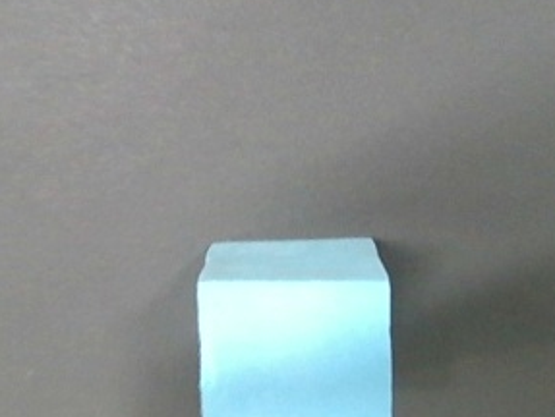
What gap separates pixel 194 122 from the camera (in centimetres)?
27.8

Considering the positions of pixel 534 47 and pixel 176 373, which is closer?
pixel 534 47

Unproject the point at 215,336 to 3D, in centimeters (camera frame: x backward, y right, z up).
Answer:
(-22.6, -1.9, -3.9)

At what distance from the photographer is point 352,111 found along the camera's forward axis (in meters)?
0.276

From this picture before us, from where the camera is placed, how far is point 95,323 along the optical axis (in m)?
0.289

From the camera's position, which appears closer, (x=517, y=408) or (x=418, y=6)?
(x=418, y=6)

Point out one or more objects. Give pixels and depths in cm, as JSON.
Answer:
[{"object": "blue block", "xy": [296, 348], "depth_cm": 22.6}]

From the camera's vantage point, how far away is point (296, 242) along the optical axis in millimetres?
279

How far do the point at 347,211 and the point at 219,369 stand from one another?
0.278 feet

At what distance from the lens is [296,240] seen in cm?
28.3

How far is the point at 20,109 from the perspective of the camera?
0.278m

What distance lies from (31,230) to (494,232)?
17.5cm

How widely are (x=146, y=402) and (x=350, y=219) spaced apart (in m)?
0.109

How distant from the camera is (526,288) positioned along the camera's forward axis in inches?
11.18

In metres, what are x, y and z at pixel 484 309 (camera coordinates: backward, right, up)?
(-0.286, 0.078, -0.039)

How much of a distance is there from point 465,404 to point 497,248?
0.063m

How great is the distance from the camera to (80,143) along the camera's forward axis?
0.280m
